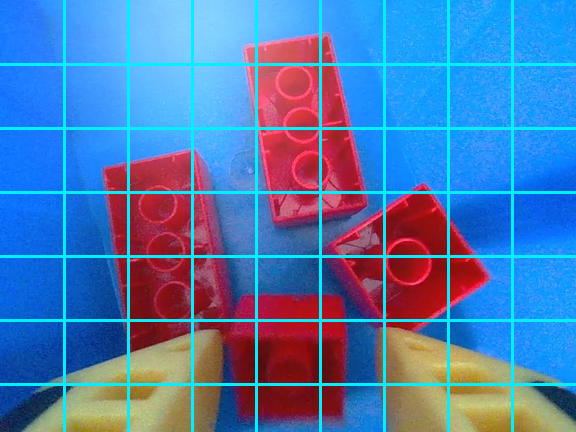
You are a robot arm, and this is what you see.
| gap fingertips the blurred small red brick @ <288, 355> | 7 millimeters |
